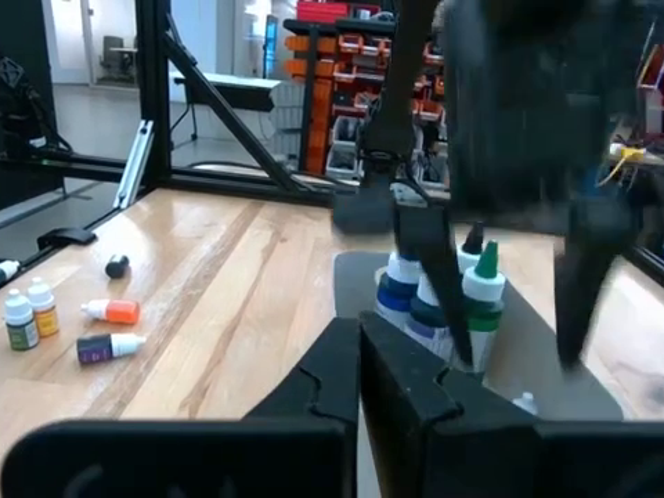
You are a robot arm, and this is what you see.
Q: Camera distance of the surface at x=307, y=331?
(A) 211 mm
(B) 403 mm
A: B
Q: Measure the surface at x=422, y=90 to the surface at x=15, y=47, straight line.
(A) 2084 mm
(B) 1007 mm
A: A
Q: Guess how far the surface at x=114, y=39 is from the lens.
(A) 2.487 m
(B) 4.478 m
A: B
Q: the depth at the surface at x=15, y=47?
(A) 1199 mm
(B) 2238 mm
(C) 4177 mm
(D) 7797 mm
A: B
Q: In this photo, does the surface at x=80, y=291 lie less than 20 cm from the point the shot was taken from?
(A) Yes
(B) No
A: B
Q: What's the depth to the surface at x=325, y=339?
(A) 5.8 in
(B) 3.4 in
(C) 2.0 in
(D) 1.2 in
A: B
